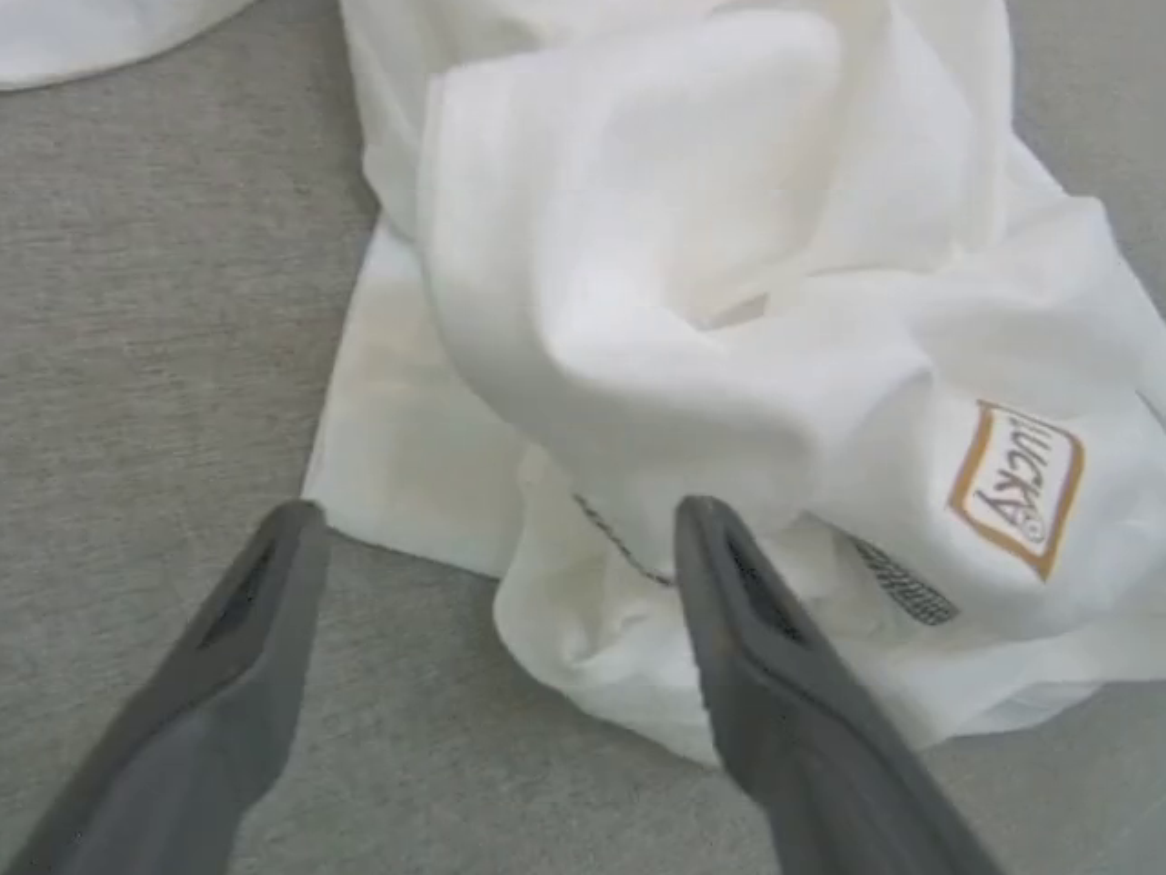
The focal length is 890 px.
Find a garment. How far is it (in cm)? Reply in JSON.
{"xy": [733, 243], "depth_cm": 15.3}
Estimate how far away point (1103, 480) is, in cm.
17.5
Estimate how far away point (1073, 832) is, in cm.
21.9
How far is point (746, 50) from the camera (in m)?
0.146
